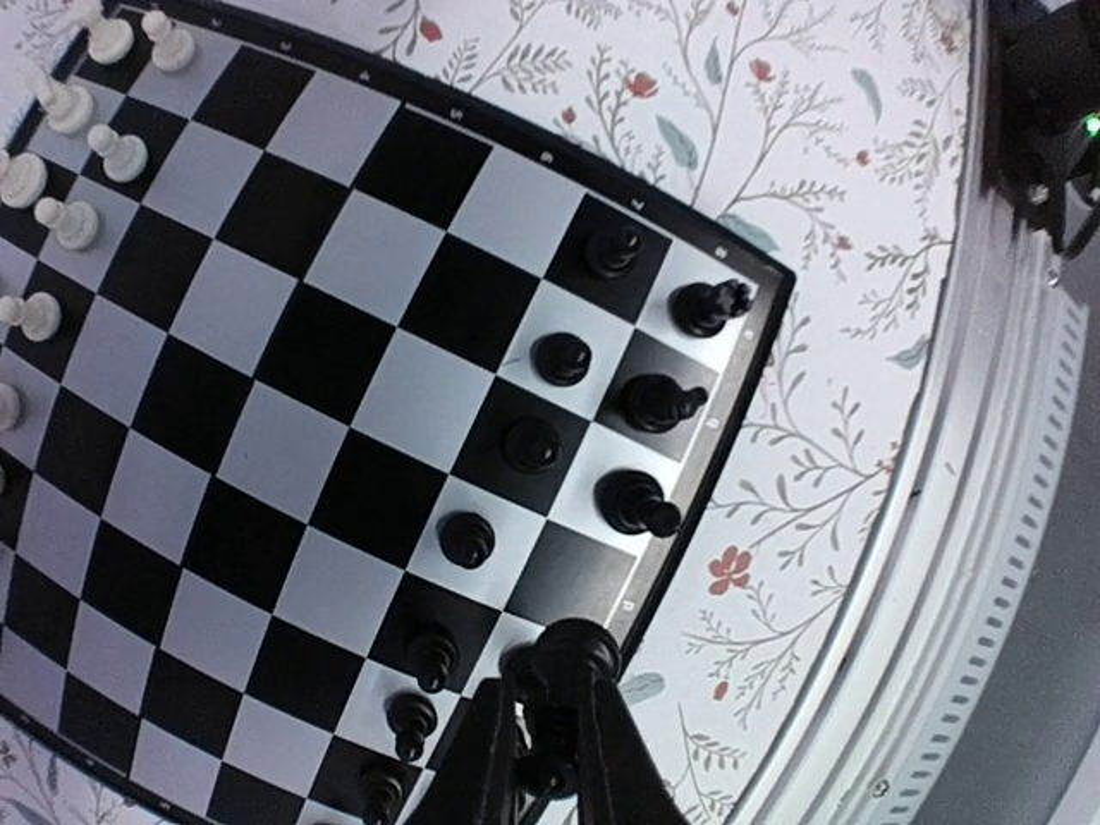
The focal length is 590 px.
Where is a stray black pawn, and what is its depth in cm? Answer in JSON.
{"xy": [631, 502], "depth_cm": 16.3}
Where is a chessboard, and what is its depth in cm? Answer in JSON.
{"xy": [368, 313], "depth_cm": 16.1}
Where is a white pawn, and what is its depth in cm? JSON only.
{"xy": [124, 153], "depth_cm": 13.8}
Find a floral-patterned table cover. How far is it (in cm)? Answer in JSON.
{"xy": [803, 121], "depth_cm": 20.5}
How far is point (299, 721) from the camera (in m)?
0.157
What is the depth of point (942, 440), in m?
0.216
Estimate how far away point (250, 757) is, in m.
0.154
